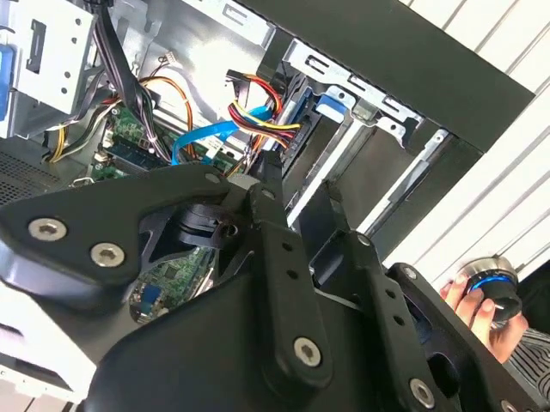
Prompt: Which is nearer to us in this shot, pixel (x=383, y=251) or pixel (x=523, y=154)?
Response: pixel (x=383, y=251)

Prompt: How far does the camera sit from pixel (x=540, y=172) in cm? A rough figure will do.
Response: about 37 cm

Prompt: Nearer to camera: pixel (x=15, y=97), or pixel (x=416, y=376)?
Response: pixel (x=416, y=376)

